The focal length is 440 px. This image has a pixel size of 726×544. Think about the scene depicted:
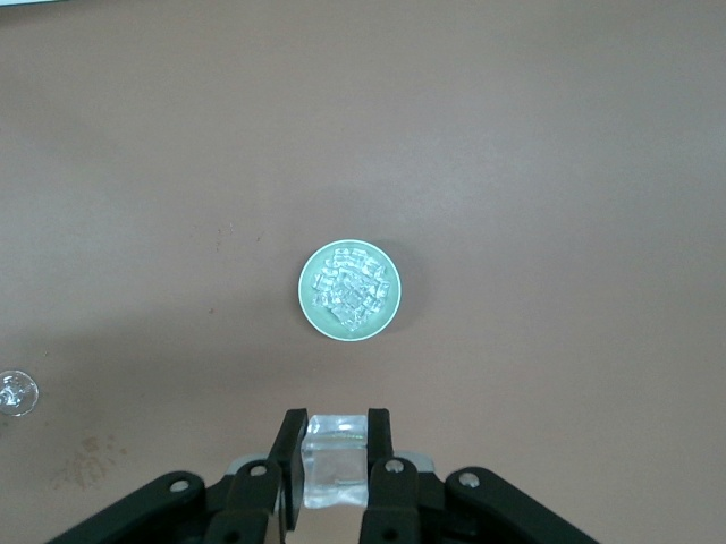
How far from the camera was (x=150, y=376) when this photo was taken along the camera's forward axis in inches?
25.19

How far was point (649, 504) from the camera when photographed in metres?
0.647

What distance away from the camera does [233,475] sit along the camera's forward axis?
11.9cm

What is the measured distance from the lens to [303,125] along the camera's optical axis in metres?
0.603

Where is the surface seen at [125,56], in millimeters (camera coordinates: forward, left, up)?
(596, 330, 299)

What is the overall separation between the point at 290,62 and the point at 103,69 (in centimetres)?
25.9

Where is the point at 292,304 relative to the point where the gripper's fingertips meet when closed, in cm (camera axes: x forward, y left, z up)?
(46.3, 9.4, 1.6)

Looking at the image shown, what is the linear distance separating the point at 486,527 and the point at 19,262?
0.749 meters

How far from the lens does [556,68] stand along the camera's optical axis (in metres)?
0.591

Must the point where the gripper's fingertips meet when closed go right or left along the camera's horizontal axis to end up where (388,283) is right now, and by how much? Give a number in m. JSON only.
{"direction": "right", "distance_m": 0.041}

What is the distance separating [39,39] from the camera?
0.595m

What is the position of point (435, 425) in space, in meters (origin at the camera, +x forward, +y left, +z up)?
(0.639, -0.101, -0.221)

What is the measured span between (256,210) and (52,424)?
1.462 feet

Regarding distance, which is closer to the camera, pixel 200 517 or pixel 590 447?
pixel 200 517

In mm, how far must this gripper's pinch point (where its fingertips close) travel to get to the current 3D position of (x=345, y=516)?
577

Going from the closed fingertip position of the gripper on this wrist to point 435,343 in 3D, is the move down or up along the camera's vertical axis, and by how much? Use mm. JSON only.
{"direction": "down", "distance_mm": 41}

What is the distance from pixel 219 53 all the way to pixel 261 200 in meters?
0.205

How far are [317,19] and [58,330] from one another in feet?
1.886

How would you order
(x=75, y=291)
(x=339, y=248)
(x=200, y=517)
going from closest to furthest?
(x=200, y=517) → (x=339, y=248) → (x=75, y=291)

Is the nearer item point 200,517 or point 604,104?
point 200,517

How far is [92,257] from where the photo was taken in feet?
2.048

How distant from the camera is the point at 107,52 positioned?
596 mm

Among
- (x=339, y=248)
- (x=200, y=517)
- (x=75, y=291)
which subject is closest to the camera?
(x=200, y=517)

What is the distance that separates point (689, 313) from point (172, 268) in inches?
29.08

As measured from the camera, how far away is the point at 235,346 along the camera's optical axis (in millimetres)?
634

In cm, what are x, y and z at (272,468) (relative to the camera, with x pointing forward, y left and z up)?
(11.7, 2.5, -5.2)

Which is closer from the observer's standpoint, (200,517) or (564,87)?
(200,517)
